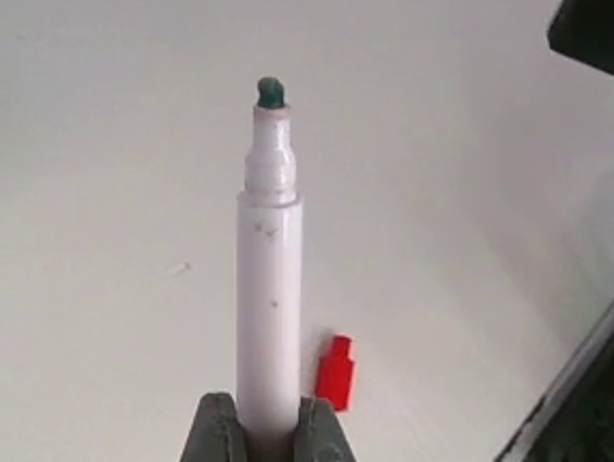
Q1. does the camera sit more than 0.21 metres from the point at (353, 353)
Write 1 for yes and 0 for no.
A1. 1

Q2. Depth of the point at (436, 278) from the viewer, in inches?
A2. 17.1 inches.

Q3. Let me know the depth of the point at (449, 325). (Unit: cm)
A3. 43.1 centimetres.

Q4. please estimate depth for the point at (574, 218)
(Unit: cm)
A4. 50.9 centimetres.

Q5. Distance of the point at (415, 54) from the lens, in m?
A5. 0.469 metres.

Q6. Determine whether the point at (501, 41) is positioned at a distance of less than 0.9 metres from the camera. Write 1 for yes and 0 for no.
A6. 1

